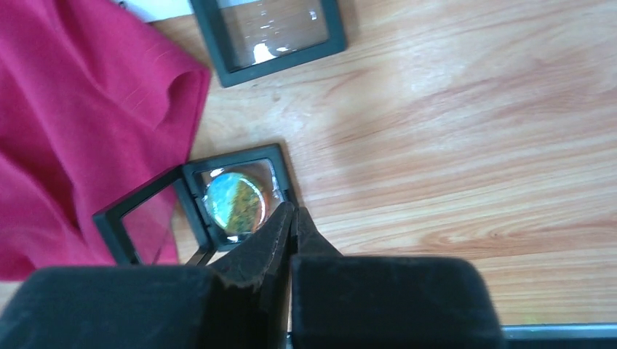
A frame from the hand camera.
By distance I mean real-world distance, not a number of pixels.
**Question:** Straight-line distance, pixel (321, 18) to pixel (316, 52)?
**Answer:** 0.9 inches

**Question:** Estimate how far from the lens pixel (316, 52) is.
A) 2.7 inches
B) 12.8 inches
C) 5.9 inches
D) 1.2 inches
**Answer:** C)

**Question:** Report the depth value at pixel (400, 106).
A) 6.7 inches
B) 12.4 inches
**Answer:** A)

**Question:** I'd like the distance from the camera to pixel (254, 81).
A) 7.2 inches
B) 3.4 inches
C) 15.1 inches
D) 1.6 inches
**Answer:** A)

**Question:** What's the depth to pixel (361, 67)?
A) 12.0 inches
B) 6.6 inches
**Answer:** B)

